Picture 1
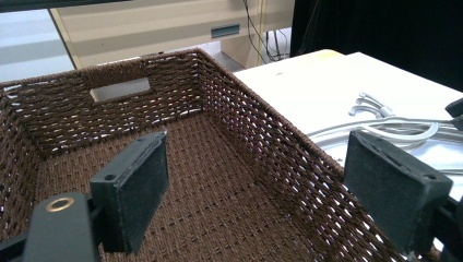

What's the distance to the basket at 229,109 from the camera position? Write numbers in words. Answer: thirty-two centimetres
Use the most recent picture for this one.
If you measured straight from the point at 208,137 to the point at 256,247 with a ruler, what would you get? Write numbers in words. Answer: eighteen centimetres
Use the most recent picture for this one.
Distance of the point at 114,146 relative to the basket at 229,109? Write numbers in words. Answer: nineteen centimetres
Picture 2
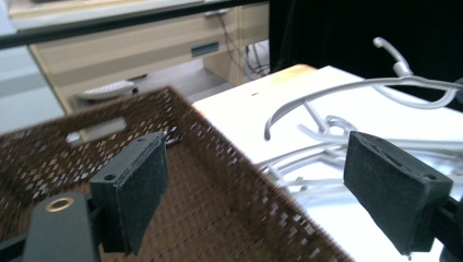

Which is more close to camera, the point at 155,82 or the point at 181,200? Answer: the point at 181,200
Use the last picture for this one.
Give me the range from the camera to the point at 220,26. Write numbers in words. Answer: one hundred fifty-seven centimetres
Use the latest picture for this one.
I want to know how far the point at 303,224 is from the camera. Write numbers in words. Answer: nineteen centimetres
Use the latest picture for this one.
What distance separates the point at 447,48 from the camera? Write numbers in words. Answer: eighty-eight centimetres
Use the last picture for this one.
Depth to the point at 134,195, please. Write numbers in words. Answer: seven centimetres
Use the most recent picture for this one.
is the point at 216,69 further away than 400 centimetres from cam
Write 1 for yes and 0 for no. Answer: 0
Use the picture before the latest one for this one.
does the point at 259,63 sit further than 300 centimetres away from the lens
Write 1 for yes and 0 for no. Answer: 0
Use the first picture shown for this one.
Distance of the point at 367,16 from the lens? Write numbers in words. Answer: one hundred twenty centimetres
